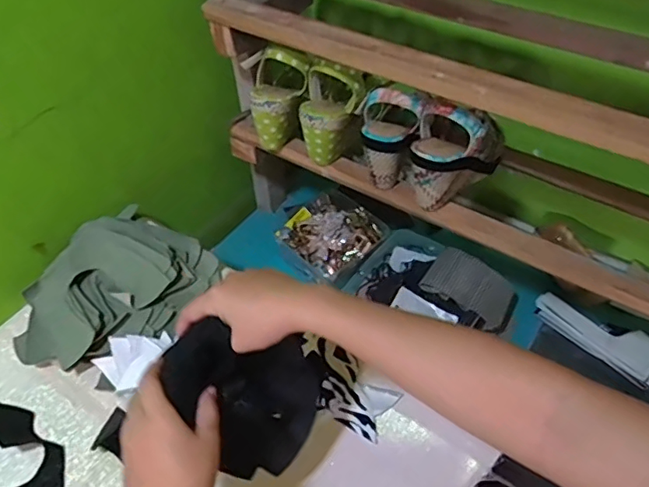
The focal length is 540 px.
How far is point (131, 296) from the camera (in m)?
0.670
